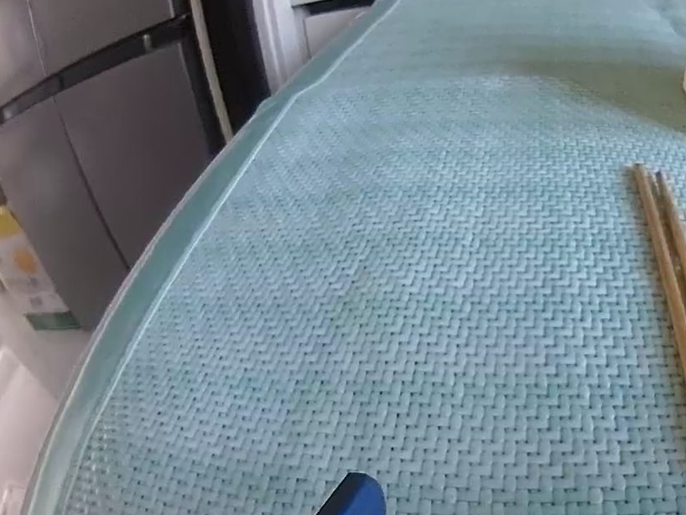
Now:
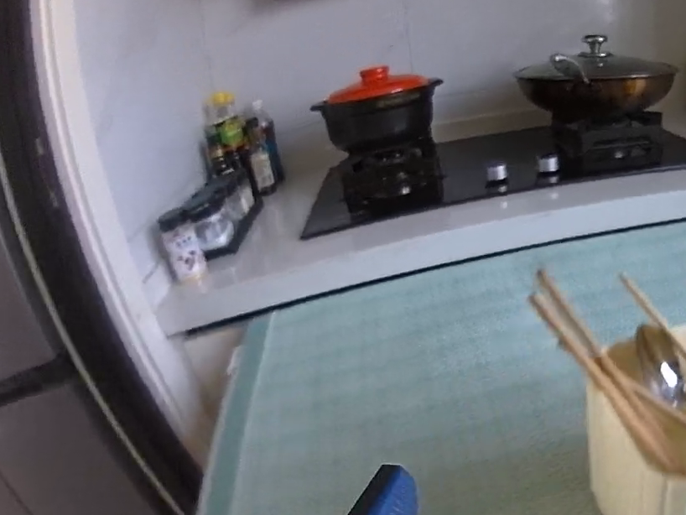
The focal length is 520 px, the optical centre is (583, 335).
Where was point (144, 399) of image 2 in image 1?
[253, 55]
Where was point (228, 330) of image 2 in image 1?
[352, 9]
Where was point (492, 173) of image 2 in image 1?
out of view
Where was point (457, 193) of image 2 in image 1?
out of view
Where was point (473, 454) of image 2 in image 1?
[576, 56]
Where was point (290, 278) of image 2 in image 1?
out of view
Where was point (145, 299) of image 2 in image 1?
out of view
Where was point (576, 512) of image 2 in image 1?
[664, 95]
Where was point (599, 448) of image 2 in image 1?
out of view
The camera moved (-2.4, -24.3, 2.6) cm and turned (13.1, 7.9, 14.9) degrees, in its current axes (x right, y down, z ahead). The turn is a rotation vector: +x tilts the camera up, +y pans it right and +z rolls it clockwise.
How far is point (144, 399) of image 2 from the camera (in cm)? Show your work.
Same point in image 1: (253, 55)
Lens distortion: too large to triangulate
Estimated depth: about 57.1 cm
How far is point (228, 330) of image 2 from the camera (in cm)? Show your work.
Same point in image 1: (352, 9)
Lens distortion: too large to triangulate
Estimated depth: about 65.1 cm
